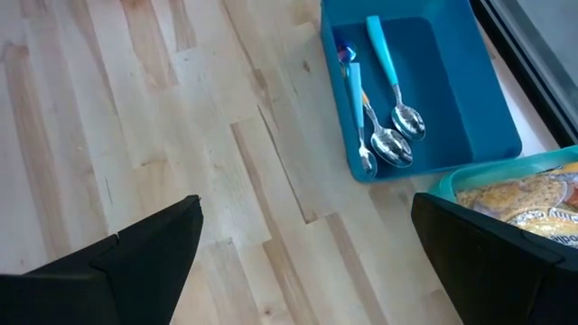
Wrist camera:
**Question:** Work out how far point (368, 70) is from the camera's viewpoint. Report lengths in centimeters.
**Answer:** About 41 cm.

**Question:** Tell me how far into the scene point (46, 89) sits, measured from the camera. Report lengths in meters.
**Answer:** 0.39 m from the camera.

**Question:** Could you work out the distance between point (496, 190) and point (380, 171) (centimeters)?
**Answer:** 12 cm

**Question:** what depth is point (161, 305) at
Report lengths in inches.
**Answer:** Estimated at 3 in.

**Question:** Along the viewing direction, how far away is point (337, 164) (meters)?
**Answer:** I'd say 0.38 m.

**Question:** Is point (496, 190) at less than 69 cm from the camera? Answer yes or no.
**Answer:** yes

